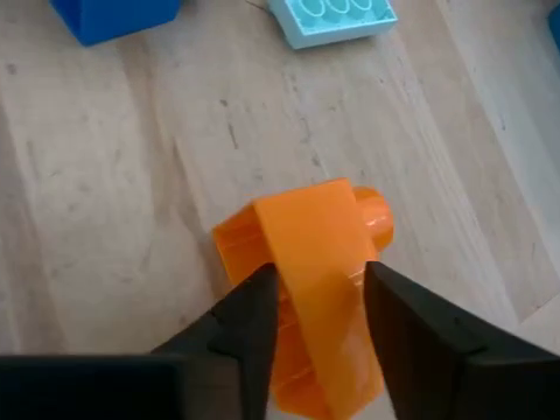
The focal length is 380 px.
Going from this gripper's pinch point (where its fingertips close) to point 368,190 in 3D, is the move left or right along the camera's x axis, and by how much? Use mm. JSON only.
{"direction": "right", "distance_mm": 19}

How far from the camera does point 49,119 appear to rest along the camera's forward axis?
0.383ft

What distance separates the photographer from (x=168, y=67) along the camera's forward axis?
5.53 inches

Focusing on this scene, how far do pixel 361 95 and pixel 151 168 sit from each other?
0.111 metres

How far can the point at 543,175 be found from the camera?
0.254 m

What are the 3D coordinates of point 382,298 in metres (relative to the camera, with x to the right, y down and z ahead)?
(0.024, 0.021, 0.088)

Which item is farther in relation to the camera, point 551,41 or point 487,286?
point 551,41

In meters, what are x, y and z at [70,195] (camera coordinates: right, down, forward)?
(-0.063, -0.004, 0.114)

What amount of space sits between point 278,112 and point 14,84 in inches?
3.61

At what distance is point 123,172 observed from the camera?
0.123 m

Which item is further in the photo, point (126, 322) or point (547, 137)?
point (547, 137)

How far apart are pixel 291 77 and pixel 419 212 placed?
89 millimetres

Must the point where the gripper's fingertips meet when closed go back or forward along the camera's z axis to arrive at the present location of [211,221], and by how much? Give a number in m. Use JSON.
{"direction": "forward", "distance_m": 0.024}

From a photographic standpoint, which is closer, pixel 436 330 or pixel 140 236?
pixel 436 330

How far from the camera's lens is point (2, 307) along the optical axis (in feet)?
0.326

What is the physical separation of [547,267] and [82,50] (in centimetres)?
26.7

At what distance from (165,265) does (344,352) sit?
62 mm

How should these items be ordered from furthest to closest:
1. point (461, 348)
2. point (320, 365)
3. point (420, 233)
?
point (420, 233), point (320, 365), point (461, 348)

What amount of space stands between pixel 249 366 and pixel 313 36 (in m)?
0.146

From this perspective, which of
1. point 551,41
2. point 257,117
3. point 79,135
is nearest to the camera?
point 79,135

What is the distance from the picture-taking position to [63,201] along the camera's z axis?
113 millimetres

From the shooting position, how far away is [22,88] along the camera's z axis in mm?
115

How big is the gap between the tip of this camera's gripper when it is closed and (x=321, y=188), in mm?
25

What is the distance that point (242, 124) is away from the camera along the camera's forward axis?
0.149m

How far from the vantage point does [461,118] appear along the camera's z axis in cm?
22.4

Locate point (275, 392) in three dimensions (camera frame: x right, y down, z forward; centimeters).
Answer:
(-0.1, 5.1, 10.5)

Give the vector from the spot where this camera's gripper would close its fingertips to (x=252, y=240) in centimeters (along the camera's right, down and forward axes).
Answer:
(-2.0, -0.9, 0.6)
